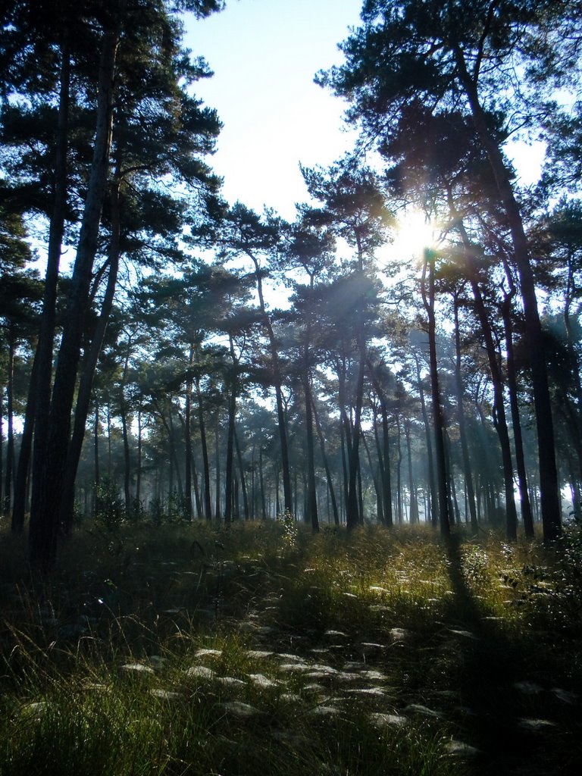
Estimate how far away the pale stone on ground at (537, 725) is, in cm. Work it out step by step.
Opposite edges: (518, 723), (556, 725)
Actual span ≈ 21.3 cm
Apparent span = √((556 − 518)² + (725 − 723)²) = 38 px
Focal length ≈ 510 px
Depth = focal length × actual span ÷ apparent span = 510 × 21.3 ÷ 38 = 285.9 cm
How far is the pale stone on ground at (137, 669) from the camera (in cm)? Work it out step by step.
Opposite edges: (122, 666), (154, 671)
Actual span ≈ 19.3 cm
Apparent span = √((154 − 122)² + (671 − 666)²) = 32 px
Depth = focal length × actual span ÷ apparent span = 510 × 19.3 ÷ 32 = 307.6 cm
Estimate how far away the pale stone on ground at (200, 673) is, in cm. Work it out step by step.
Opposite edges: (186, 671), (214, 674)
Actual span ≈ 17.3 cm
Apparent span = √((214 − 186)² + (674 − 671)²) = 28 px
Depth = focal length × actual span ÷ apparent span = 510 × 17.3 ÷ 28 = 315.1 cm
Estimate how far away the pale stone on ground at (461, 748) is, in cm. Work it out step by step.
Opposite edges: (445, 745), (477, 753)
Actual span ≈ 16.7 cm
Apparent span = √((477 − 445)² + (753 − 745)²) = 33 px
Depth = focal length × actual span ÷ apparent span = 510 × 16.7 ÷ 33 = 258.1 cm
